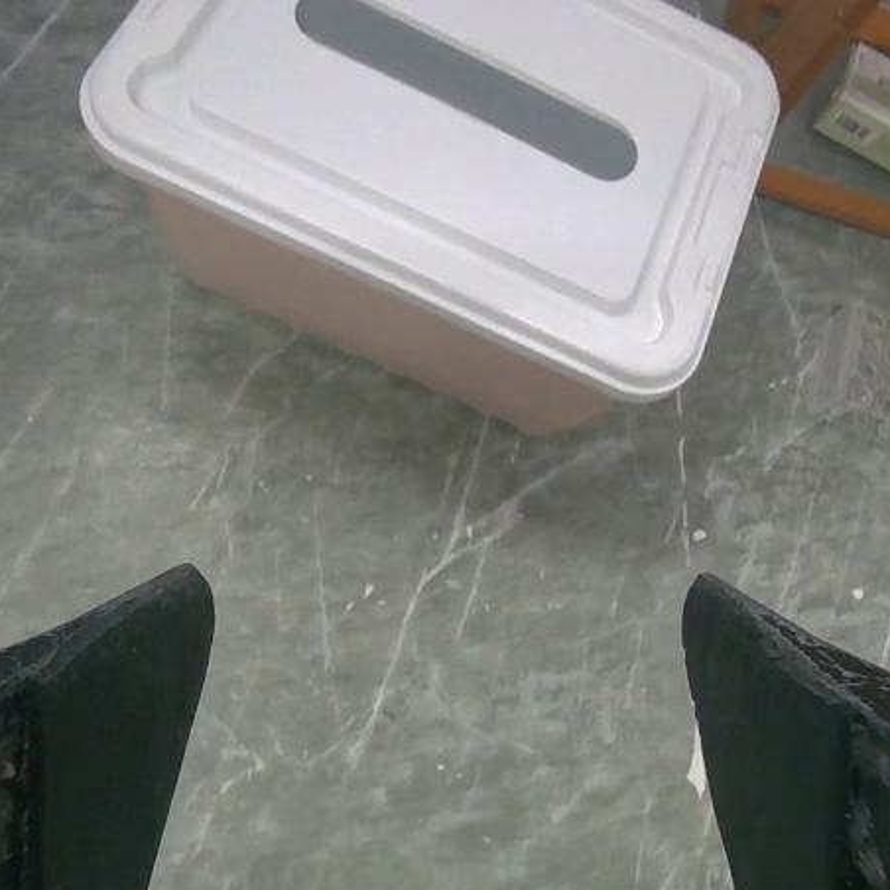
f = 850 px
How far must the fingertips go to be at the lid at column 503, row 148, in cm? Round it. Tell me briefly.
Around 29 cm to the lid at column 503, row 148.
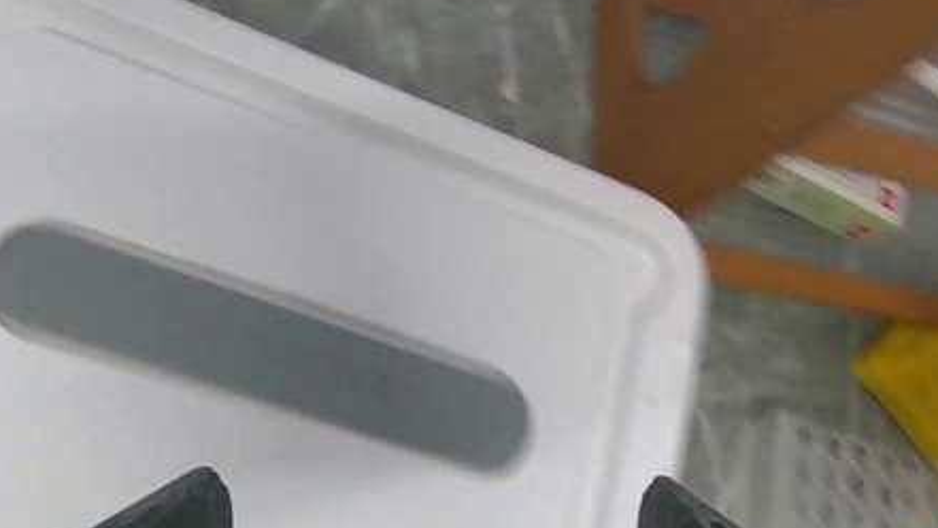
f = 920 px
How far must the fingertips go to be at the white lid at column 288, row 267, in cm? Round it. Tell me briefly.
Around 15 cm to the white lid.
